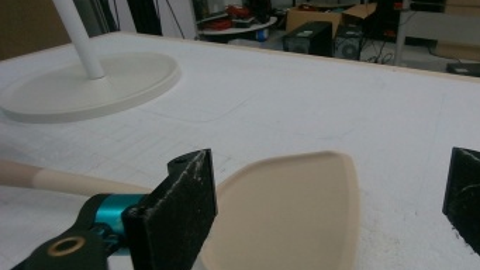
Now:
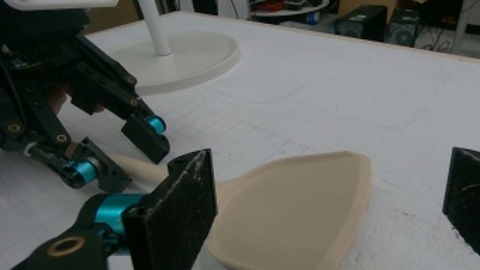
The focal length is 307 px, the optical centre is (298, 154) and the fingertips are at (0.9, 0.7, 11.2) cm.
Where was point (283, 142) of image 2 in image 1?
[223, 160]
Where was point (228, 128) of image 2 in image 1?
[166, 150]
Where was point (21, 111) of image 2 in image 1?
out of view
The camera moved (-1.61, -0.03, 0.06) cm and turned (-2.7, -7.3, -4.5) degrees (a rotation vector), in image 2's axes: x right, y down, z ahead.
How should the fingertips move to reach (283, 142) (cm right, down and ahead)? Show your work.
Match in image 1: (223, 160)
Lens distortion: small
With the camera's turn undone = (223, 160) rotated by (2.7, 7.3, 4.5) degrees = (264, 141)
Disparity in x = 264 - 283 = -19 px
Pixels from centre = 264 - 298 = -34 px
Depth = (focal length * move right - pixels from centre * move ahead) / disparity = (307 * (-1.61) - (-34) * 0.06) / (-19) = (-494.27 - (-2.04)) / (-19) = -492.23 / (-19) = 25.9 cm
Right of the camera = (x - centre x) * depth / focal length = (283 - 298) * 25.9 / 307 = -1.3 cm
Down from the camera = (y - centre y) * depth / focal length = (142 - 154) * 25.9 / 307 = -1.0 cm
From the fingertips = (right, down, depth) - fingertips = (-1.3, -1.0, 25.9) - (0.9, 0.7, 11.2) = (-2.2, -1.7, 14.7) cm
Between the fingers? no
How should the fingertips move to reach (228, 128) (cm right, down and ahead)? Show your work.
Match in image 1: (166, 150)
Lens distortion: small
With the camera's turn undone = (166, 150) rotated by (2.7, 7.3, 4.5) degrees = (211, 128)
Disparity in x = 211 - 228 = -17 px
Pixels from centre = 211 - 298 = -87 px
Depth = (focal length * move right - pixels from centre * move ahead) / disparity = (307 * (-1.61) - (-87) * 0.06) / (-17) = (-494.27 - (-5.22)) / (-17) = -489.05 / (-17) = 28.8 cm
Right of the camera = (x - centre x) * depth / focal length = (228 - 298) * 28.8 / 307 = -6.6 cm
Down from the camera = (y - centre y) * depth / focal length = (128 - 154) * 28.8 / 307 = -2.4 cm
From the fingertips = (right, down, depth) - fingertips = (-6.6, -2.4, 28.8) - (0.9, 0.7, 11.2) = (-7.5, -3.1, 17.6) cm
Between the fingers? no
